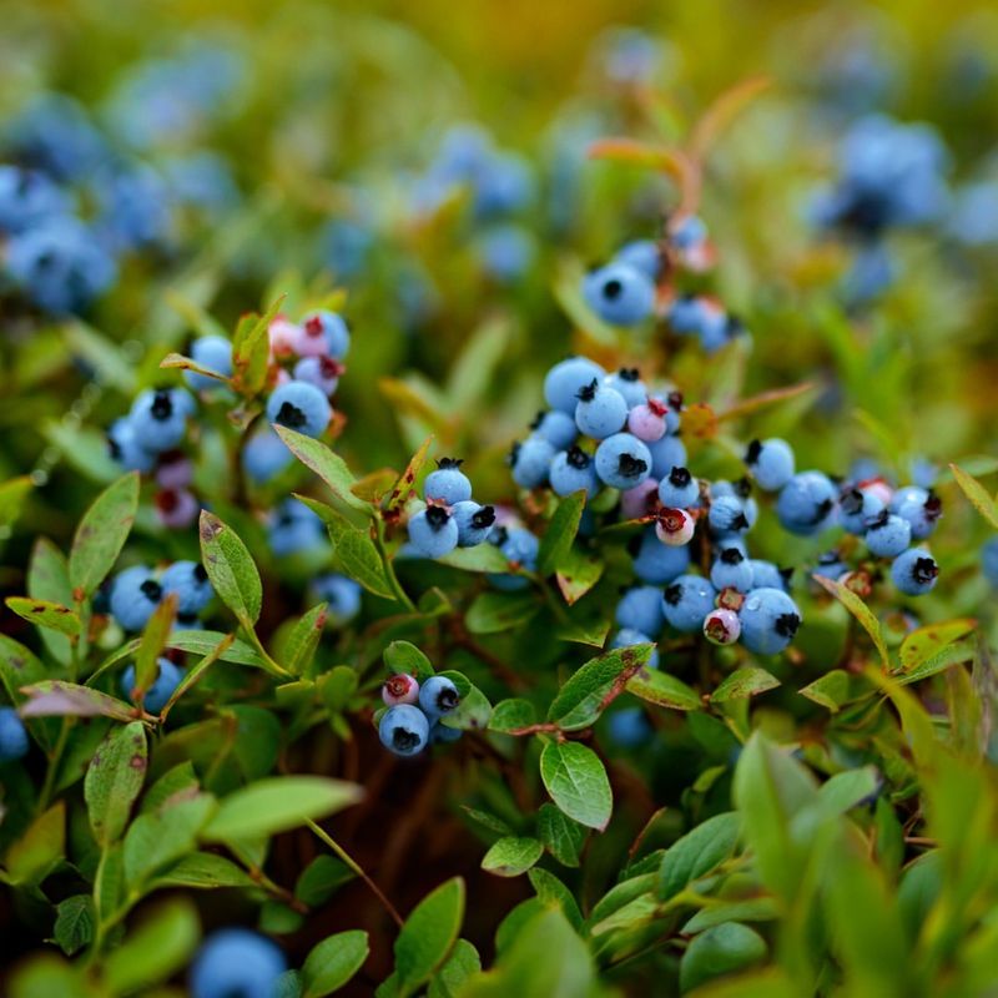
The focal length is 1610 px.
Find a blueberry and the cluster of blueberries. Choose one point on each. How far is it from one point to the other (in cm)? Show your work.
Blueberry: at (769, 620), depth ≈ 19.9 cm
Cluster of blueberries: at (417, 712), depth ≈ 19.2 cm
Difference in the image plane ≈ 4.4 cm
Depth difference = 19.9 - 19.2 = 0.7 cm
Straight-line distance = √(difference in the image plane² + depth difference²) = √(4.4² + 0.7²) = 4.5 cm
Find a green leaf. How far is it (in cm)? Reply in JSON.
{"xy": [278, 806], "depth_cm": 16.0}
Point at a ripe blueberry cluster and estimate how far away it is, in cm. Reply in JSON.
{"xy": [449, 513], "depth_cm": 19.2}
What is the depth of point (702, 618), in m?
0.201
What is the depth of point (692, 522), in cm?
20.1
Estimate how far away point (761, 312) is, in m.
0.286
